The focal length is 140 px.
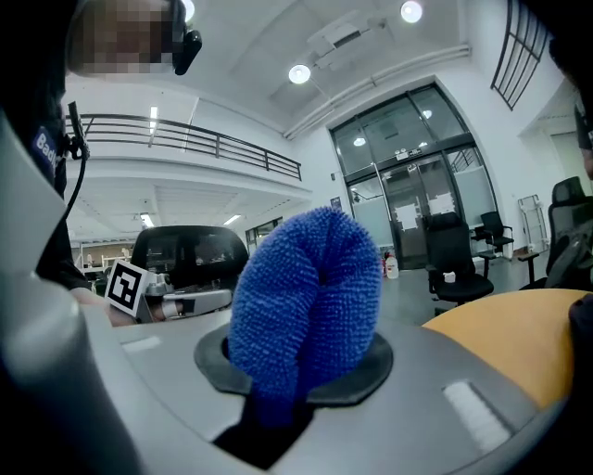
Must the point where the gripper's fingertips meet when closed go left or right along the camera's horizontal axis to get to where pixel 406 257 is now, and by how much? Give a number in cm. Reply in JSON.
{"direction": "right", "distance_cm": 253.2}

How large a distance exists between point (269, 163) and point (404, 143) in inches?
135.29

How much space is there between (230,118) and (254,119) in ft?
2.59

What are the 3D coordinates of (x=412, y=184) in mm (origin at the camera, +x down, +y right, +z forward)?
(-1069, 2612, 2550)

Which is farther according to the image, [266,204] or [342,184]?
[266,204]

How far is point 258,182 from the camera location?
2800 mm

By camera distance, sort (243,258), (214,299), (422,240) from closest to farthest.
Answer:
1. (214,299)
2. (243,258)
3. (422,240)

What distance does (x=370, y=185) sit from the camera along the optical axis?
3271mm

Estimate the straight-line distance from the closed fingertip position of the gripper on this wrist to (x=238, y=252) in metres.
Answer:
0.39

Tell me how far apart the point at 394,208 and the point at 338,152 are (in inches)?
89.33

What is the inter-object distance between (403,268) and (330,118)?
4.54m

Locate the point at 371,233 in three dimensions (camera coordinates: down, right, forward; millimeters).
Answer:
(47, 1885, 3334)

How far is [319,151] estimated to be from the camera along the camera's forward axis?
12.508 ft

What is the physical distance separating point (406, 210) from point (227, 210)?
16.104ft

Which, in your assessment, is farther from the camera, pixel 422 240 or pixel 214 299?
pixel 422 240

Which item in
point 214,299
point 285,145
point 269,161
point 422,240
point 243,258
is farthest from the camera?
point 285,145

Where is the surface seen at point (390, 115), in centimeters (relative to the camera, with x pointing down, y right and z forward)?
(-306.8, 246.9, 264.9)

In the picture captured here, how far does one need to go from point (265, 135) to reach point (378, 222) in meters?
3.88

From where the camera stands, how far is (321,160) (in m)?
3.79

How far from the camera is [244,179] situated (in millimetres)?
2547

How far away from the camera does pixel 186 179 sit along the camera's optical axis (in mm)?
1769

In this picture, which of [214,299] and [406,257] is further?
[406,257]

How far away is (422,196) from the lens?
2423 millimetres

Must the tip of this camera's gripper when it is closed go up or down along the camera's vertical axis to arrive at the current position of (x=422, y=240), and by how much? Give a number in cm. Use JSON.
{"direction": "down", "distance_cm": 15.2}

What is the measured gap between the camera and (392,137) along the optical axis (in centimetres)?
274.9

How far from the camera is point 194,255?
344 mm

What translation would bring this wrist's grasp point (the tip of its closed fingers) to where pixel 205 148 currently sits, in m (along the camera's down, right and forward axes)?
(-1.650, -1.772, 2.086)
